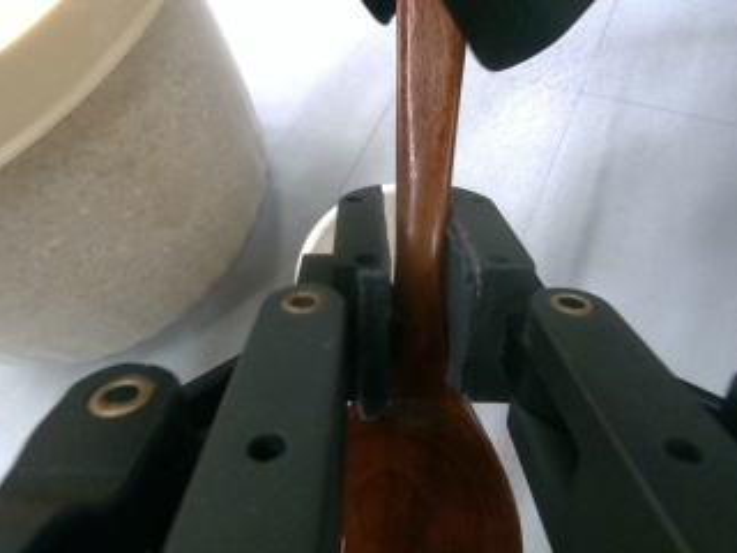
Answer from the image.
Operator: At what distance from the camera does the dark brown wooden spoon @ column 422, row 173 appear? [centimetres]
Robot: about 8.6 cm
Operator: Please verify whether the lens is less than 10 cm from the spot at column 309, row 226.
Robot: no
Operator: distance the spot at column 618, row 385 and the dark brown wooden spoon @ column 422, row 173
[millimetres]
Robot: about 45 mm
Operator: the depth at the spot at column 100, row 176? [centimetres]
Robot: about 14.3 cm
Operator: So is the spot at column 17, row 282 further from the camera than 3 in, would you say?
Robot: yes
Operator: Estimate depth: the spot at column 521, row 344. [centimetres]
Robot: about 7.6 cm
